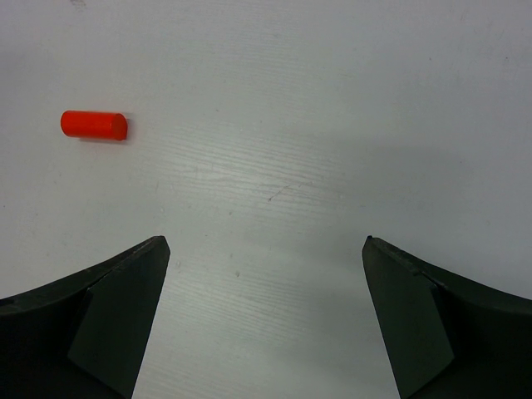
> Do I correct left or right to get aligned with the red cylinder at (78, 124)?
left
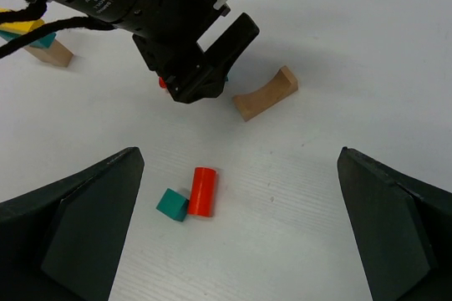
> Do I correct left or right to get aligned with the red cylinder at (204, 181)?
left
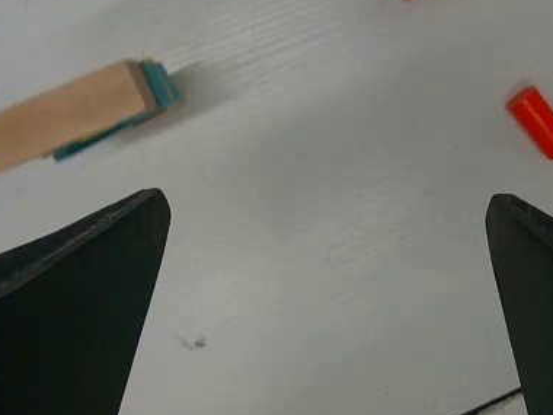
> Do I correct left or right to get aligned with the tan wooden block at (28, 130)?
left
